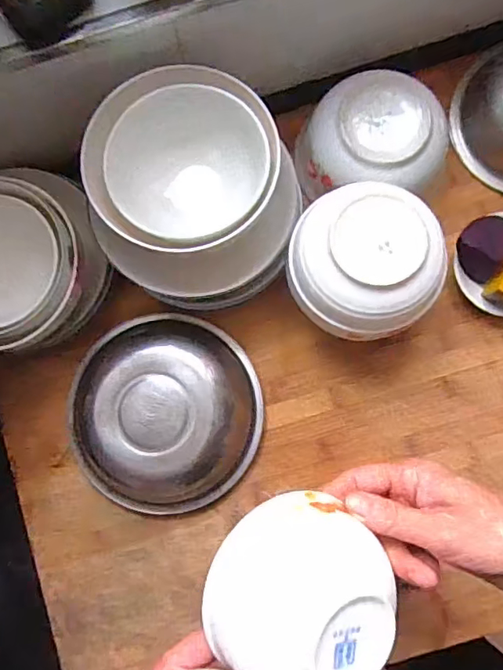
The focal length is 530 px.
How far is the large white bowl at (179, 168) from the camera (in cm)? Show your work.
Edge pixels: (80, 157), (279, 157)
Actual span: about 16.1 cm
Span in the image = 279 - 80 = 199 px
Depth = focal length * actual span / span in the image = 530 * 16.1 / 199 = 42.9 cm
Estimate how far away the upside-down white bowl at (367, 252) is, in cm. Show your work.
Edge pixels: (286, 262), (448, 262)
Actual span: about 12.7 cm
Span in the image = 448 - 286 = 162 px
Depth = focal length * actual span / span in the image = 530 * 12.7 / 162 = 41.5 cm
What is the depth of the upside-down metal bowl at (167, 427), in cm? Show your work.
Edge pixels: (168, 312), (168, 516)
Actual span: about 18.7 cm
Span in the image = 516 - 312 = 204 px
Depth = focal length * actual span / span in the image = 530 * 18.7 / 204 = 48.6 cm
